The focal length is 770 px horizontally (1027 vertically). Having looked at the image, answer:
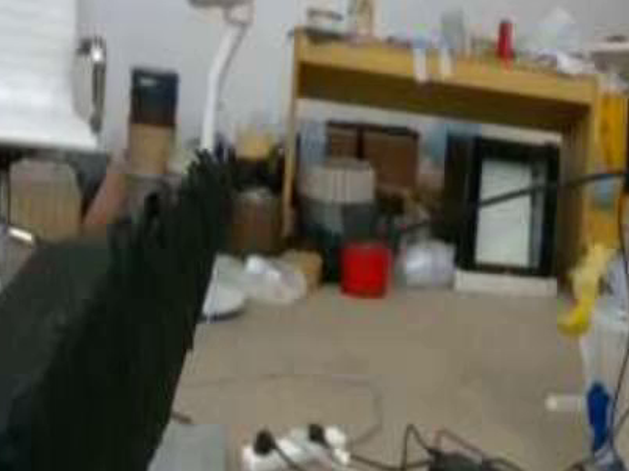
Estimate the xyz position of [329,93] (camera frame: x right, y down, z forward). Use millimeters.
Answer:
(83, -499, 3562)

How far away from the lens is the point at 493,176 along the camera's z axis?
132.31 inches

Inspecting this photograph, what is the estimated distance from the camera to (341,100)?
3.595 meters

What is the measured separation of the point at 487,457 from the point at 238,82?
292.2 centimetres

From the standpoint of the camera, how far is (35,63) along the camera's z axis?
2.919m

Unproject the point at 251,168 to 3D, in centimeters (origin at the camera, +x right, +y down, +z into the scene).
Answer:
(-24.6, -22.1, 334.4)

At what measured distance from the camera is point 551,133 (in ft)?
12.109

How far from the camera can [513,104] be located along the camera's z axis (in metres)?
3.522

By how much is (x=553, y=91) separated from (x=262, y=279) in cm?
150.3

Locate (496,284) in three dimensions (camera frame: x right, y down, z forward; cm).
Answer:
(78.7, 15.4, 321.6)

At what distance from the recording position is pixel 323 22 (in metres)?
3.378

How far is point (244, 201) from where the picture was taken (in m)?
3.115

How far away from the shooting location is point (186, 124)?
170.30 inches

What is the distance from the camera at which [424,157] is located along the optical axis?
411.8 centimetres

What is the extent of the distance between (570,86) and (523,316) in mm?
963

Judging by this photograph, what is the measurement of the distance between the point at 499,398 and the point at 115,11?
115.02 inches

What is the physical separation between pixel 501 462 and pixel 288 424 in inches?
19.09
